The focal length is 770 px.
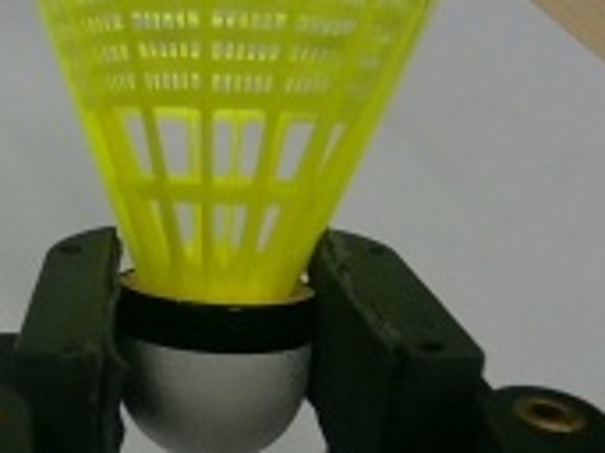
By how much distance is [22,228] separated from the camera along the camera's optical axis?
0.764 feet

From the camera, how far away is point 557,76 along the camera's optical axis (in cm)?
37.8

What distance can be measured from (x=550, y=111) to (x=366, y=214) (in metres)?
0.119

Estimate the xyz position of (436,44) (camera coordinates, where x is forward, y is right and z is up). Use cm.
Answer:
(36.0, 5.7, 8.0)

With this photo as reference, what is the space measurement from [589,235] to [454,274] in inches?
2.76

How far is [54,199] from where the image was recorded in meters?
0.243

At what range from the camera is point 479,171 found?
1.072 feet

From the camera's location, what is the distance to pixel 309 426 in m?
0.238

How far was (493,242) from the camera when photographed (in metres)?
0.309

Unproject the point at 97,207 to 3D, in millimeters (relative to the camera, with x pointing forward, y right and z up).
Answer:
(248, -68, 6)

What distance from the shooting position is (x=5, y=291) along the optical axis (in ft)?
0.720

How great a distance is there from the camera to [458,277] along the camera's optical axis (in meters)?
0.293

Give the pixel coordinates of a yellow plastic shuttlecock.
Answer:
(235, 51)
